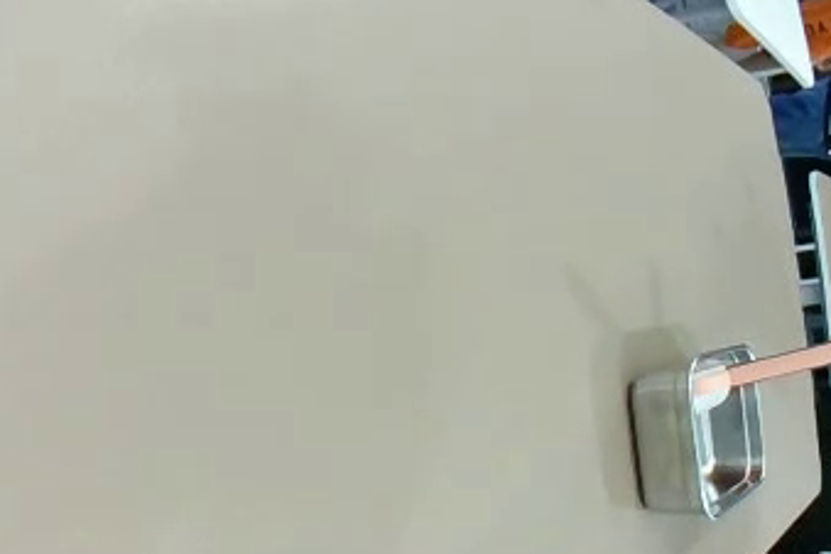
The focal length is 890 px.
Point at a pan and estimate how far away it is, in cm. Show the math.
Pixel: (699, 437)
Edges: (690, 363), (707, 519)
Apparent size = sqrt((707 - 690)**2 + (519 - 363)**2) = 157 px
True size ~ 11.7 cm
Distance from the camera = focal length * true size / apparent size = 890 * 11.7 / 157 = 66.3 cm
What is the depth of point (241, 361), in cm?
35.9
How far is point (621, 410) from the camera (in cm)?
66.3
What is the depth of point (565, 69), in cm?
64.4
